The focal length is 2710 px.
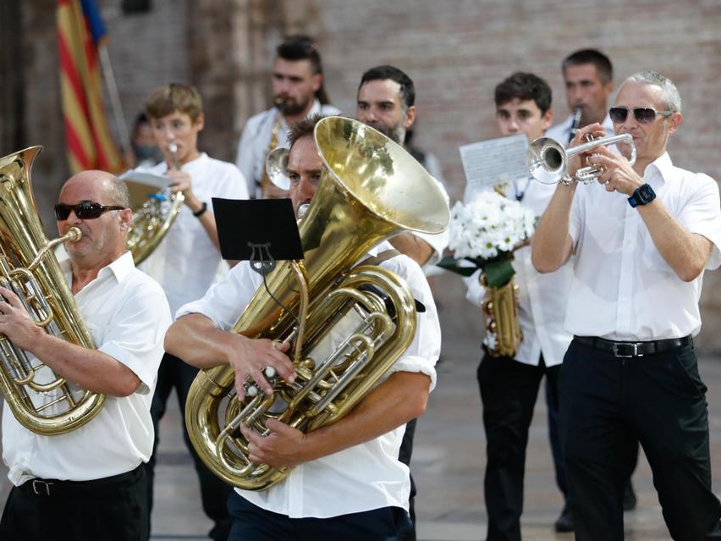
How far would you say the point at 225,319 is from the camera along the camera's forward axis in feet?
26.3

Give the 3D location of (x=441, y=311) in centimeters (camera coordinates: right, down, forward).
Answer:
(79, 41, 2647)

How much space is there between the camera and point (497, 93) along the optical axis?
43.4 ft

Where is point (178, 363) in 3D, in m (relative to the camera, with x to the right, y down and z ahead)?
(-0.85, 0.43, 12.65)

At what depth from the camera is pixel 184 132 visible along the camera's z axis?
13.2m

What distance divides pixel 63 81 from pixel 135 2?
4140mm

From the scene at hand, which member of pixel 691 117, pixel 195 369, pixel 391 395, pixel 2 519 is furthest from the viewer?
pixel 691 117

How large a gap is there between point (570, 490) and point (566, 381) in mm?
409

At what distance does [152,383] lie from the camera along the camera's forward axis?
28.5 ft

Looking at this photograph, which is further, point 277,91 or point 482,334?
point 482,334

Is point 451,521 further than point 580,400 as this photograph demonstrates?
Yes

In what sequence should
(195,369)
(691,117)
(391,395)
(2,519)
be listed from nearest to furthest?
(391,395) → (2,519) → (195,369) → (691,117)

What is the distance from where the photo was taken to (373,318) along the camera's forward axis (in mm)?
7034

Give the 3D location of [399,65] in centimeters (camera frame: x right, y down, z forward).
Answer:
(39, -202, 2670)

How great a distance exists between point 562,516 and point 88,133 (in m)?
14.9

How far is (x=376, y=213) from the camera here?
278 inches

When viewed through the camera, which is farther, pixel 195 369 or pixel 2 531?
pixel 195 369

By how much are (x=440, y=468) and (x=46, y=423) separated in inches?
324

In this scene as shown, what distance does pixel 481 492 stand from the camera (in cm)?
1520

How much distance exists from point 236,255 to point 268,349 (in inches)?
11.2

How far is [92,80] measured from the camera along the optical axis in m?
27.0

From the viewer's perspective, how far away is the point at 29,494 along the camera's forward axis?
871 cm

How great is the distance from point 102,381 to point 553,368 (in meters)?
4.22
